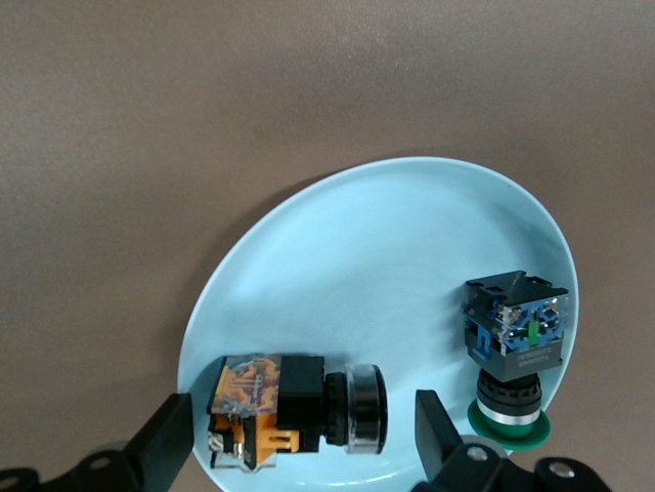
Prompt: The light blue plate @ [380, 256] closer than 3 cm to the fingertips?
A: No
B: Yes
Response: A: No

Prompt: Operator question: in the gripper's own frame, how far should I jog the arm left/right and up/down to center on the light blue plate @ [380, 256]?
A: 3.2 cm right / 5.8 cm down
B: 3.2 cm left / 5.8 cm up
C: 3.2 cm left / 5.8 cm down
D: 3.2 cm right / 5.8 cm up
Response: D: 3.2 cm right / 5.8 cm up

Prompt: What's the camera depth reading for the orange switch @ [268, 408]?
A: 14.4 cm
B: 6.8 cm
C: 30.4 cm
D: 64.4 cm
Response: A: 14.4 cm

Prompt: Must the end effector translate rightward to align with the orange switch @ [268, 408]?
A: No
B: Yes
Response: A: No

